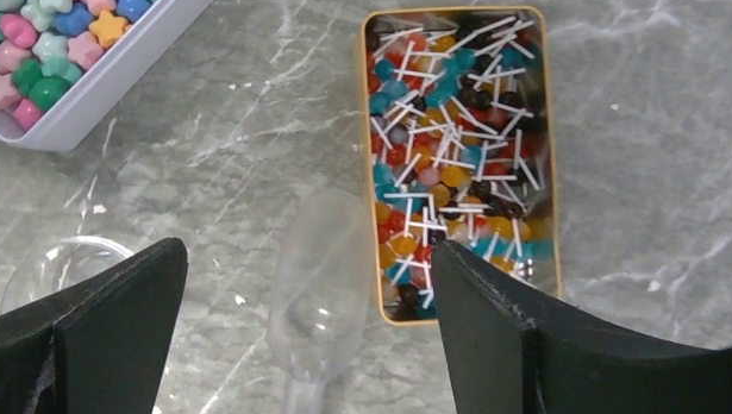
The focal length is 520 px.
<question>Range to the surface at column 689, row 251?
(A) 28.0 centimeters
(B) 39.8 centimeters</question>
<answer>B</answer>
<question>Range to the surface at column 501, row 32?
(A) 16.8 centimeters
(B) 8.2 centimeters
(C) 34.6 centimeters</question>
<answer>C</answer>
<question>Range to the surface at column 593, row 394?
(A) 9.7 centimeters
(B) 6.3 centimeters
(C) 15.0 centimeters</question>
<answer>B</answer>
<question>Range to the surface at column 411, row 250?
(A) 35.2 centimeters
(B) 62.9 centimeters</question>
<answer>A</answer>
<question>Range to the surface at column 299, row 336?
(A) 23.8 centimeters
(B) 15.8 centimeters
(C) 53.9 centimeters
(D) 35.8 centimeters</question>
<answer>D</answer>
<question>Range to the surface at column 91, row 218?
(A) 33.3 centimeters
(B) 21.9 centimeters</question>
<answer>A</answer>
